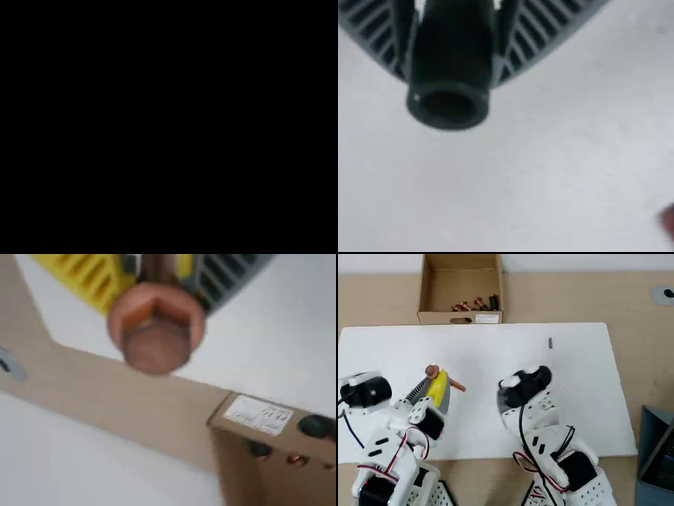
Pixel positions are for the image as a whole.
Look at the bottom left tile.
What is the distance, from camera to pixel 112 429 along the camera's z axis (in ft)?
1.137

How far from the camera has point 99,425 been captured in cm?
35.0

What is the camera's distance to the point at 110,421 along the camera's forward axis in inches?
13.32

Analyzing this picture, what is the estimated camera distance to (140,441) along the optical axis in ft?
1.130

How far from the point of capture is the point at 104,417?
0.337 m

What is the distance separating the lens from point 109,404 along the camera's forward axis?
1.051 ft
